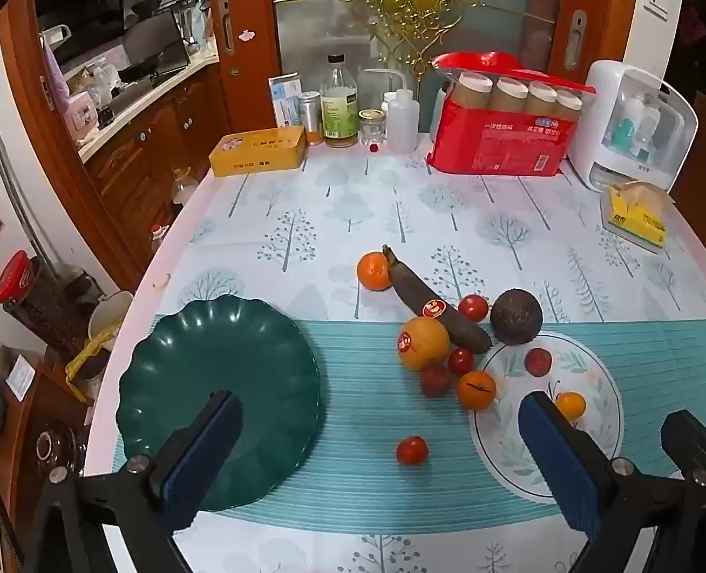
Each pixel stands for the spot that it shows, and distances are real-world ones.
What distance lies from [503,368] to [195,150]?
78.92 inches

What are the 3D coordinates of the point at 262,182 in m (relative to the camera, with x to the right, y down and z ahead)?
(-0.168, -0.191, 0.575)

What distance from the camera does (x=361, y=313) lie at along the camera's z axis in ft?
1.267

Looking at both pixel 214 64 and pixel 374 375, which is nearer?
pixel 374 375

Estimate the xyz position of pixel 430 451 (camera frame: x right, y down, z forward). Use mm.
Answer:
(72, 157, 281)

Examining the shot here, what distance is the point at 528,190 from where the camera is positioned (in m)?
0.542

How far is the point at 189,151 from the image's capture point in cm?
166.2

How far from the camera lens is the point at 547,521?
0.218m

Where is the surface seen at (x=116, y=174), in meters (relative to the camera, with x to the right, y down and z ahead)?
(-0.996, -0.476, 1.071)

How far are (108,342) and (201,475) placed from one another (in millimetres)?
1356

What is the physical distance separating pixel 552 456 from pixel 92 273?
1.561 m

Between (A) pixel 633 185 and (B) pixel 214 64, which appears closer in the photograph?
(A) pixel 633 185

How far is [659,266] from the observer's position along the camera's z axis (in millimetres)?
413

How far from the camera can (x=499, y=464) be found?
265mm

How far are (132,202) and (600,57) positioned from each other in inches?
67.29

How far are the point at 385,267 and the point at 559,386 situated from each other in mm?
246

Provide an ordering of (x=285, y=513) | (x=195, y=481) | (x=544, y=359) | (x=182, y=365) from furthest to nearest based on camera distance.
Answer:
1. (x=182, y=365)
2. (x=544, y=359)
3. (x=285, y=513)
4. (x=195, y=481)

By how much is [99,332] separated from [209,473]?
1.437 meters

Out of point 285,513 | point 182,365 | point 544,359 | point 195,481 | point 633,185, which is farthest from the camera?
point 633,185

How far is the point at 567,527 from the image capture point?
209 millimetres

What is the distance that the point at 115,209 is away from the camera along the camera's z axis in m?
1.094

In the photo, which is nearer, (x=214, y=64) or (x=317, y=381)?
(x=317, y=381)

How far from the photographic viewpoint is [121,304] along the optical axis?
3.896 ft
